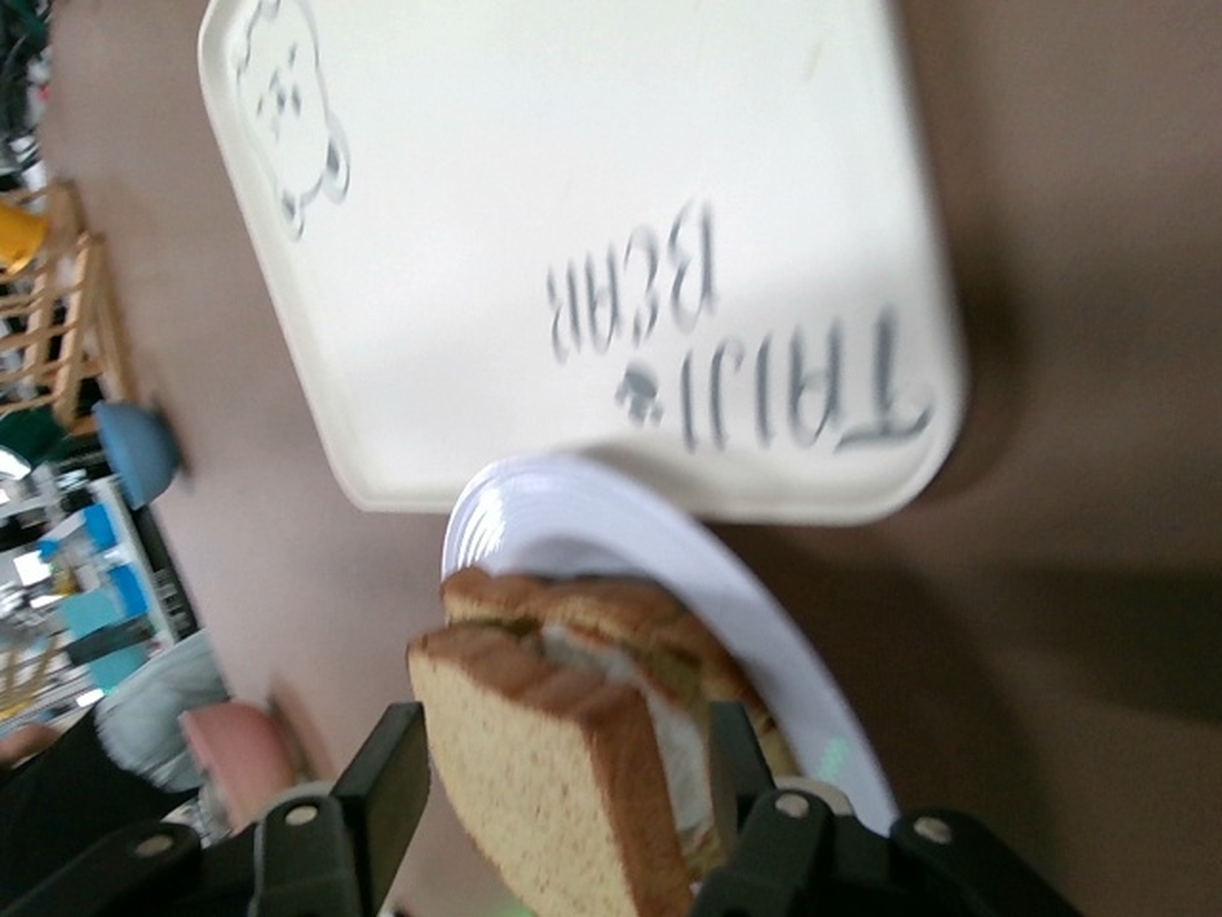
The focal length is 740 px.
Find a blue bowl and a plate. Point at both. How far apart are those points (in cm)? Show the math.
Blue bowl: pixel (138, 440), depth ≈ 86.4 cm
Plate: pixel (537, 514), depth ≈ 25.6 cm
Offset across the image ≈ 53.7 cm
Depth offset = 86.4 - 25.6 = 60.8 cm
Total distance = √(offset across the image² + depth offset²) = √(53.7² + 60.8²) = 81.1 cm
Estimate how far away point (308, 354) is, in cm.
42.5
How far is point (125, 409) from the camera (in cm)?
88.3
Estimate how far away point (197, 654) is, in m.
1.532
